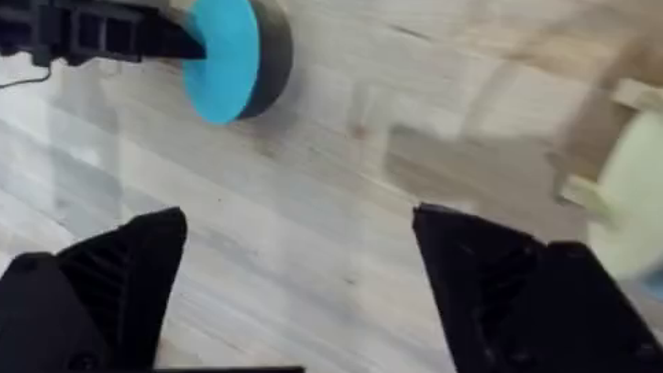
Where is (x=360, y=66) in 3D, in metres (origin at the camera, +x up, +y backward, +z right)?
(0.094, -0.394, 0.022)

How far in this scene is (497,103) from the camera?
36.3 cm

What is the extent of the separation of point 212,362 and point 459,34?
0.397 metres

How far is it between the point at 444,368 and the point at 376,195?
152mm

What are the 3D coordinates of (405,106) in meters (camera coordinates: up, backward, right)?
(0.061, -0.387, 0.056)

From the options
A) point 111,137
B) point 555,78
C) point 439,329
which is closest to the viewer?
point 555,78

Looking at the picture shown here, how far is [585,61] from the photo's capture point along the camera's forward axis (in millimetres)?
338

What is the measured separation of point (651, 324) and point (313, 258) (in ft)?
0.819

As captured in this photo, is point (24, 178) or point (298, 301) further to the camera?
point (24, 178)

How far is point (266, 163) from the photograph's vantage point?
44.4 cm

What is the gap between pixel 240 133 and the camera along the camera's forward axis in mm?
447

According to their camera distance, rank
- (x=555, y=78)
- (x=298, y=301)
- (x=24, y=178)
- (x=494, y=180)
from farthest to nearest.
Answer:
(x=24, y=178) → (x=298, y=301) → (x=494, y=180) → (x=555, y=78)

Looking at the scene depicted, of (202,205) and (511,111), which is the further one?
(202,205)

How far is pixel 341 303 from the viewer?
0.445 meters

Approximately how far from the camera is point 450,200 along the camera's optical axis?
389 millimetres

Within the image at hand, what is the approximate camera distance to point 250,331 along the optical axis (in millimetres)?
491

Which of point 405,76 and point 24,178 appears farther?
point 24,178

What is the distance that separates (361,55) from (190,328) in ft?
1.090

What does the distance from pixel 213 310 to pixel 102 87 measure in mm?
256

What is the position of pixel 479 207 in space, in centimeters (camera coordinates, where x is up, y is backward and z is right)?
(-1.6, -38.2, 10.9)

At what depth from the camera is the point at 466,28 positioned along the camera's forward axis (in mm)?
360

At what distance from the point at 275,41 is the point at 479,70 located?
16.5 centimetres

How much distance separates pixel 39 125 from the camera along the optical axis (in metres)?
0.547
